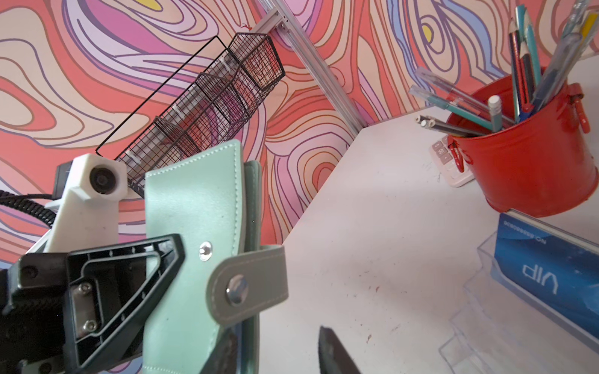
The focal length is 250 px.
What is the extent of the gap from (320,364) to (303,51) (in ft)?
2.444

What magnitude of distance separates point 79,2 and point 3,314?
0.600 meters

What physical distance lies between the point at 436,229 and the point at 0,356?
42.6cm

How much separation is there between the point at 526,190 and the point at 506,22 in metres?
0.335

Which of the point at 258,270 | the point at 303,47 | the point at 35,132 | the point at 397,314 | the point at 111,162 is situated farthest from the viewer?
the point at 303,47

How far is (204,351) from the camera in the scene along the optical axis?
110 millimetres

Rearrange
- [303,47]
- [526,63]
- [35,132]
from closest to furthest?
1. [526,63]
2. [35,132]
3. [303,47]

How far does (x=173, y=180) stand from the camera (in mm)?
139

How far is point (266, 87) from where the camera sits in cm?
58.7

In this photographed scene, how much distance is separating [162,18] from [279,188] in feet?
1.482

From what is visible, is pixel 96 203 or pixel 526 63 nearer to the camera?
pixel 96 203

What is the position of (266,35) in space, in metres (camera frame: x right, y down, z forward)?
(-0.069, -0.278, 0.504)

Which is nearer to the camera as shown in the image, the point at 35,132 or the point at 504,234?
the point at 504,234

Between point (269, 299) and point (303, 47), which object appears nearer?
point (269, 299)

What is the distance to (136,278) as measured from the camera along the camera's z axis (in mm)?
155

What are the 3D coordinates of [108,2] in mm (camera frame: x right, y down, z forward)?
(-391, -353, 493)

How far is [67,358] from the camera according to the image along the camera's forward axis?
12.0cm

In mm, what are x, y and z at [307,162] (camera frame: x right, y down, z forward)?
(18, -63, 730)

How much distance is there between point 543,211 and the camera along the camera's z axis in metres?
0.290

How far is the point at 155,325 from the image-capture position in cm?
12.8

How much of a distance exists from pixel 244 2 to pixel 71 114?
47.2 centimetres

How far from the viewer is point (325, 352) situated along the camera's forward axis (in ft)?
0.261

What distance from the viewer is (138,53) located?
0.516m
